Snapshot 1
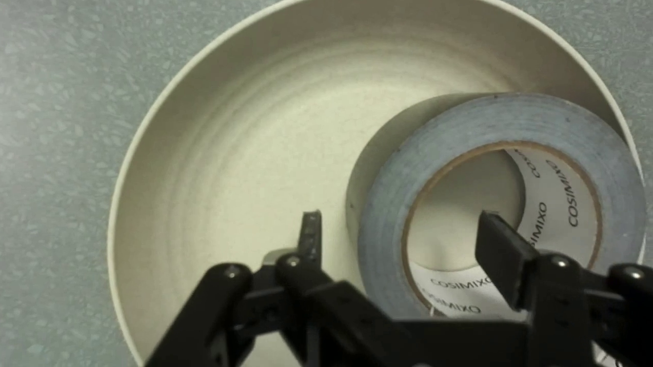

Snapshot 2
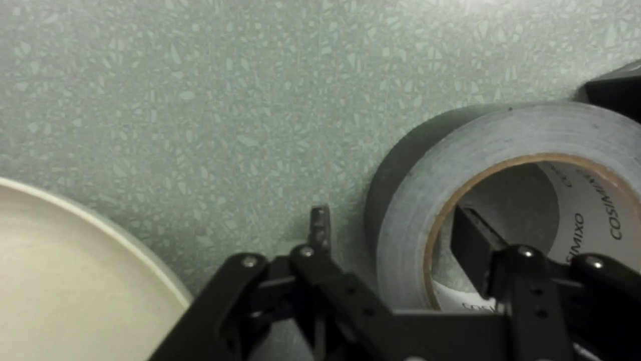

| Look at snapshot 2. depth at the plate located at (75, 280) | 19.2 centimeters |
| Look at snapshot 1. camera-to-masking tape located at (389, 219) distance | 14.6 centimeters |
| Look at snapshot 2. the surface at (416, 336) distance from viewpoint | 8.8 centimeters |
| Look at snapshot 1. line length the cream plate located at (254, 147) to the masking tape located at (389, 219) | 8.3 centimeters |
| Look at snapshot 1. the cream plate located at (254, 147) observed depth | 19.1 centimeters |
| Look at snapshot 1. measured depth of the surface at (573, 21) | 19.8 centimeters |
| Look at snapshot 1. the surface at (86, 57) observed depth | 18.3 centimeters |
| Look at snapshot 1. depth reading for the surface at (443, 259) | 20.9 centimeters |
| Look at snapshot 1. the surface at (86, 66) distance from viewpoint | 18.3 centimeters |
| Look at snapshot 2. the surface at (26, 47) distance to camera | 17.6 centimeters |
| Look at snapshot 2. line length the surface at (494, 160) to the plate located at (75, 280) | 20.8 centimeters |
